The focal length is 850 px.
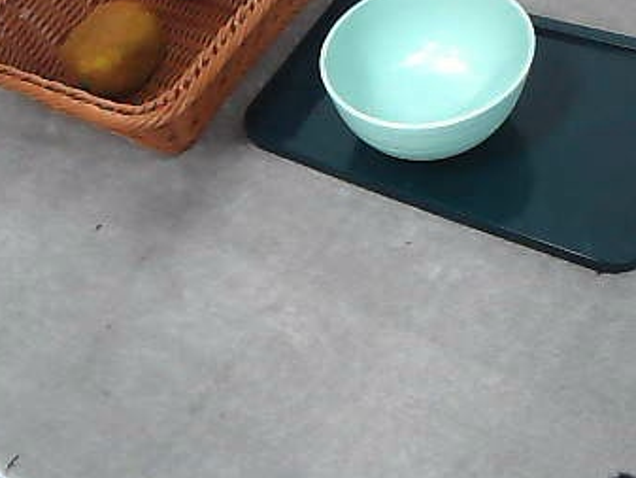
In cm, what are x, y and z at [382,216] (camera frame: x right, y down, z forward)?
(3.8, -1.3, 50.3)

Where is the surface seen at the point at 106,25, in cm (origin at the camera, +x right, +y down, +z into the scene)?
(-13.8, -13.9, 56.4)

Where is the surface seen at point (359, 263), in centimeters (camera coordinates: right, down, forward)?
(2.4, 1.4, 48.5)

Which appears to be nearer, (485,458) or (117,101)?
(485,458)

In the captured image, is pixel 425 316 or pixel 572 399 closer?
pixel 572 399

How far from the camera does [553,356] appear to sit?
43.2 cm

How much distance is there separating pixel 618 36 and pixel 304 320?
272 millimetres

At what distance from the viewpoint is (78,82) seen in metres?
0.582

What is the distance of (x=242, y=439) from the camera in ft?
1.412

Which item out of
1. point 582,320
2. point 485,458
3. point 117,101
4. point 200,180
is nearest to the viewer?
point 485,458

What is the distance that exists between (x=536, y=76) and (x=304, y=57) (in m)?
0.155

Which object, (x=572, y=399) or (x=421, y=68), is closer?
(x=572, y=399)

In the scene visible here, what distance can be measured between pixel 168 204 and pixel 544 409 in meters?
0.260

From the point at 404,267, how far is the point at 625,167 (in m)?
0.138

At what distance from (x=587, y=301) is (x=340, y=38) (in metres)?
0.211

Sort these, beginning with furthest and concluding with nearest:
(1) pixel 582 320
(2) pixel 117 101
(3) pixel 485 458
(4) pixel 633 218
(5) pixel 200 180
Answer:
1. (2) pixel 117 101
2. (5) pixel 200 180
3. (4) pixel 633 218
4. (1) pixel 582 320
5. (3) pixel 485 458

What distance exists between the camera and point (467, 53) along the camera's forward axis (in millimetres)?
534

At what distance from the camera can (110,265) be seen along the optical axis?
0.513 meters

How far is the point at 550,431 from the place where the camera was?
0.409 m

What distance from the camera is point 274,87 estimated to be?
1.907ft

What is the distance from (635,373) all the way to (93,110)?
33.4 centimetres

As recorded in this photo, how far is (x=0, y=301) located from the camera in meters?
0.512

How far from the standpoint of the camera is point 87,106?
0.509m
